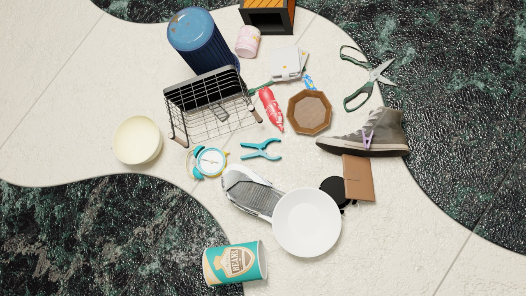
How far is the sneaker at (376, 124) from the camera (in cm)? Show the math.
Edges: (315, 142), (408, 142)
Real span across the line of sight ≈ 24.3 cm
Span in pixels = 408 - 315 = 93 px
Focal length ≈ 380 px
Depth = focal length × real span / span in pixels = 380 × 24.3 / 93 = 99.3 cm
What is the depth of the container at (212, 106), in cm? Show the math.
Edges: (168, 137), (254, 107)
Real span across the line of sight ≈ 25.2 cm
Span in pixels = √((254 - 168)² + (137 - 107)²) = 91 px
Depth = focal length × real span / span in pixels = 380 × 25.2 / 91 = 105.2 cm
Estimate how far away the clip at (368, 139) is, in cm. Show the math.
Edges: (364, 130), (363, 147)
Real span across the line of sight ≈ 4.2 cm
Span in pixels = √((364 - 363)² + (147 - 130)²) = 17 px
Depth = focal length × real span / span in pixels = 380 × 4.2 / 17 = 93.9 cm
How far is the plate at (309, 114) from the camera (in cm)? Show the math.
Edges: (286, 112), (331, 112)
Real span across the line of sight ≈ 12.6 cm
Span in pixels = 331 - 286 = 45 px
Depth = focal length × real span / span in pixels = 380 × 12.6 / 45 = 106.4 cm
